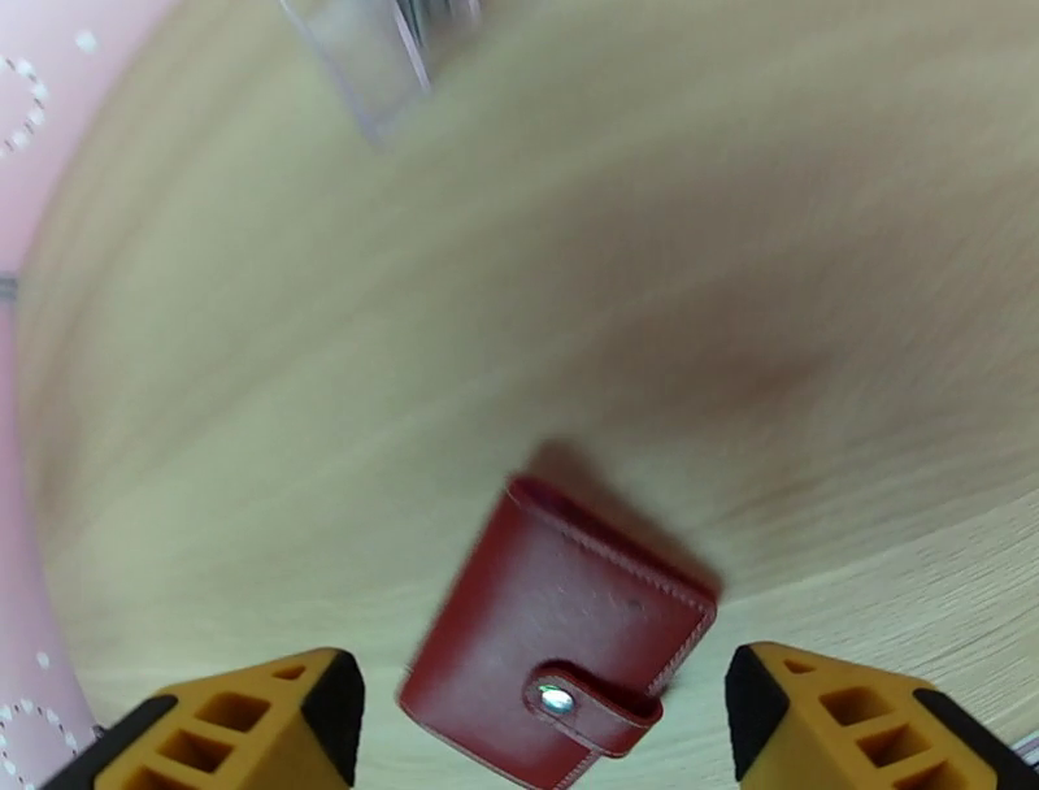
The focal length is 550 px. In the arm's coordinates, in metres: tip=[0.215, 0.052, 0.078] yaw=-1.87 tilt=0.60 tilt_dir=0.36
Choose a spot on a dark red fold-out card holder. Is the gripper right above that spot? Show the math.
Dark red fold-out card holder: at (560, 634)
Where the gripper would land: (632, 584)
Offset right in the picture ≈ -0.020 m
Offset up in the picture ≈ -0.017 m
Picture right, in the arm's axes = (cos(yaw), sin(yaw)) = (cos(-1.87), sin(-1.87)) = (-0.295, -0.956)
Picture up, in the arm's axes = (-sin(yaw), cos(yaw)) = (0.956, -0.295)
Move = offset right × picture right + offset up × picture up = -0.020 × (-0.295, -0.956) + (-0.017) × (0.956, -0.295) = (-0.010, 0.024) m
New position = tip + move = (0.215, 0.052) + (-0.010, 0.024) = (0.205, 0.076) m
Distance to move = √((-0.010)² + 0.024²) = 0.026 m
Lined up (within 0.02 m)? 0.026 ≥ 0.02, so no
